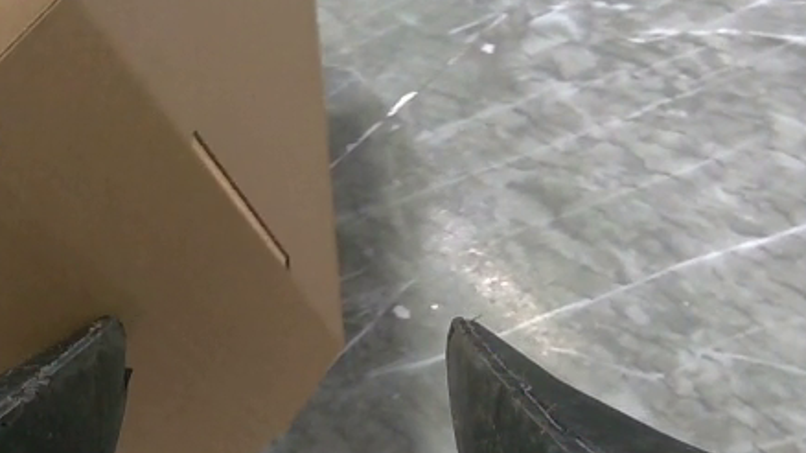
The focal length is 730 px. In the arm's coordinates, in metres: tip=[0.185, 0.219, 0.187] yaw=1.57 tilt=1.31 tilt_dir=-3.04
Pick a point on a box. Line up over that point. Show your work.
Box: pixel (109, 4)
Going straight down, the gripper lands at: (448, 451)
Error right in the image ≈ -0.013 m
Error up in the image ≈ 0.047 m
Image right, in the arm's axes = (cos(yaw), sin(yaw)) = (cos(1.57), sin(1.57)) = (0.001, 1.000)
Image up, in the arm's axes = (-sin(yaw), cos(yaw)) = (-1.000, 0.001)
Move = error right · image right + error up · image up = -0.013 · (0.001, 1.000) + 0.047 · (-1.000, 0.001) = (-0.047, -0.013) m
Target = tip + move = (0.185, 0.219) + (-0.047, -0.013) = (0.138, 0.206) m
Distance to move = √((-0.047)² + (-0.013)²) = 0.049 m
Lined up before moving (within 0.02 m)? 0.049 ≥ 0.02, so no
